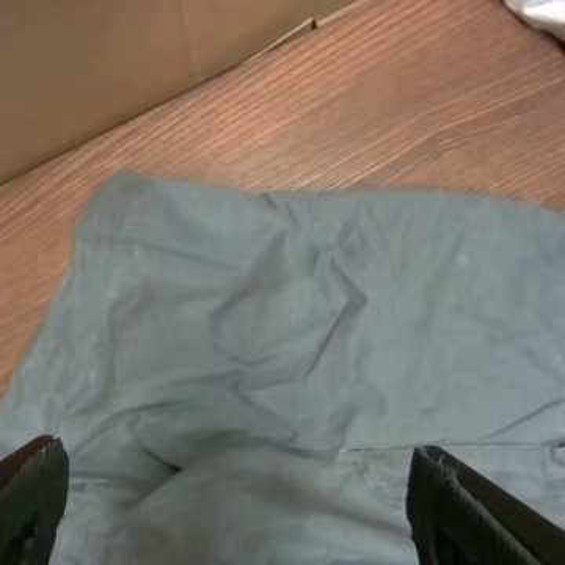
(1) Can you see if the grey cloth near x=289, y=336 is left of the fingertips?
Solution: No
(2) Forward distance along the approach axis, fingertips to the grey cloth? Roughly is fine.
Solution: Approximately 300mm
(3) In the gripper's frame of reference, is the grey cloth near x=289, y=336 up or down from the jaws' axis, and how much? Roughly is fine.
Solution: 160mm down
